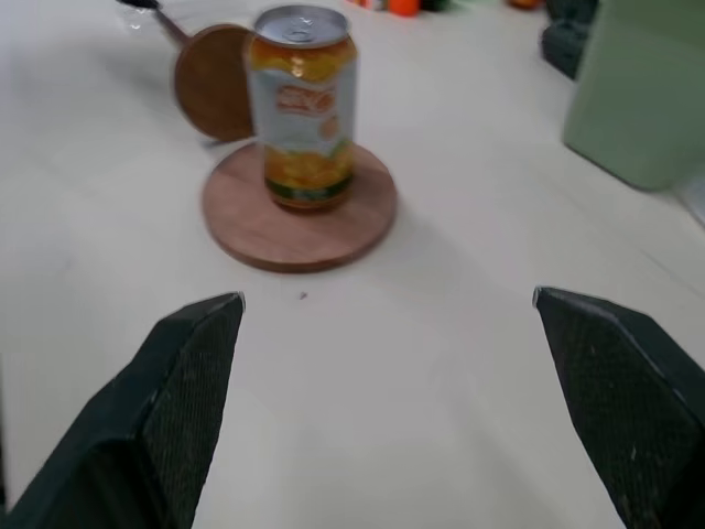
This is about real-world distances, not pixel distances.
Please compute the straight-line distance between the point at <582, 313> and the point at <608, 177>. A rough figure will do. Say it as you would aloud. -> Three hundred fifty-two millimetres.
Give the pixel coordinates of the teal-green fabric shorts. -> Teal-green fabric shorts not visible.
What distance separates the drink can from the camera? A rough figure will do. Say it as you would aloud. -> Two hundred forty-six millimetres.
